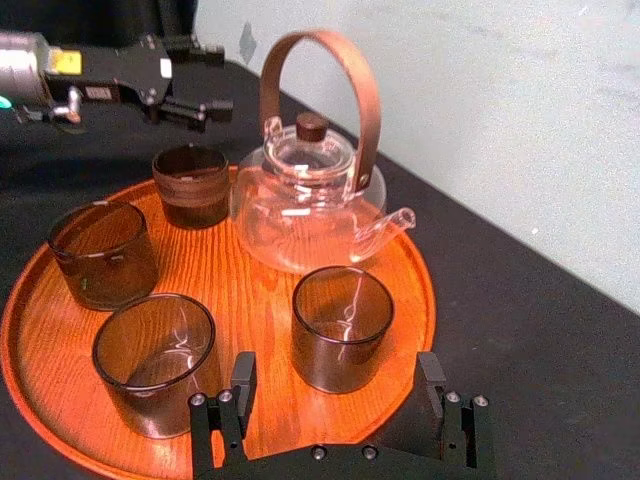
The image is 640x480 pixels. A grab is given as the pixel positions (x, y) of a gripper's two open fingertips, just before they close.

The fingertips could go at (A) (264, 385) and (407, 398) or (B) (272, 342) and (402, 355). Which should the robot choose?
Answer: B

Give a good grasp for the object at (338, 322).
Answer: [[276, 318], [401, 343]]

